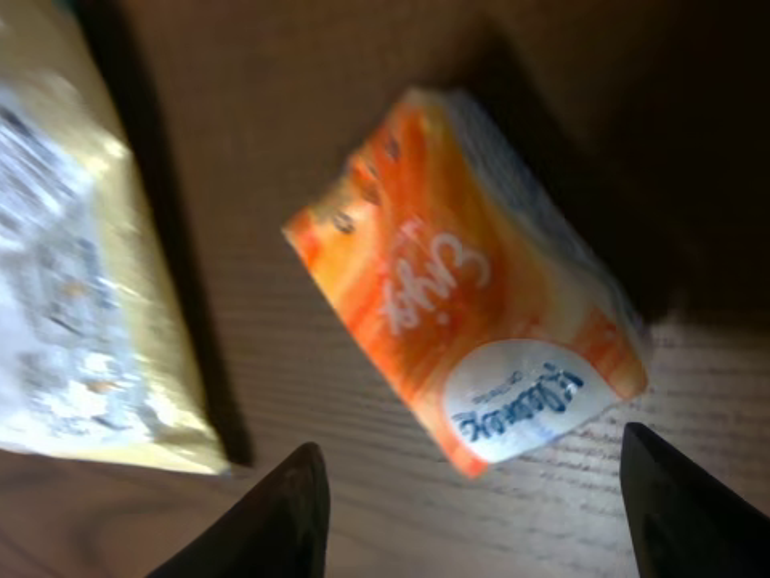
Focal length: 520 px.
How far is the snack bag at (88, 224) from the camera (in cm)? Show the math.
Physical span ≈ 12.8 cm
Opposite edges: (88, 53), (88, 458)
Apparent span = 458 - 53 = 405 px
Depth = focal length * physical span / apparent span = 520 * 12.8 / 405 = 16.4 cm
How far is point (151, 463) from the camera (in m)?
0.17
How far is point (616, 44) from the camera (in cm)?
10.8
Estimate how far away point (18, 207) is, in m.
0.15
